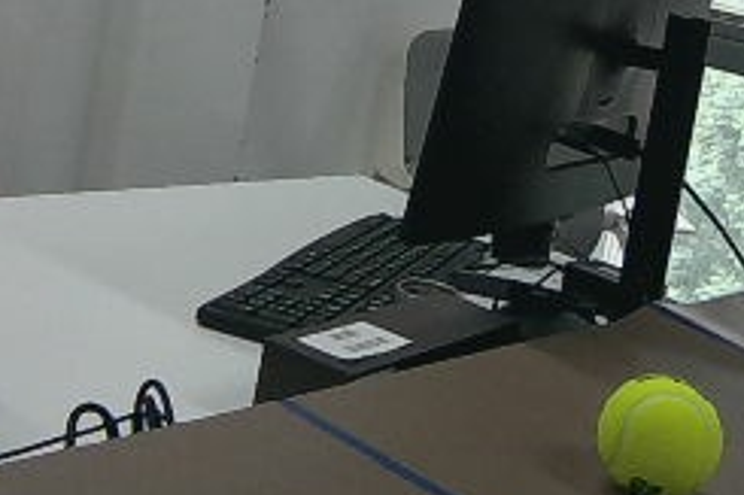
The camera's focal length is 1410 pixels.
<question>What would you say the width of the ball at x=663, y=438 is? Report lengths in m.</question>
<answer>Somewhere near 0.068 metres.</answer>
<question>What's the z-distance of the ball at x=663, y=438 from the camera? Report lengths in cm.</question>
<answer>75.9 centimetres or so.</answer>
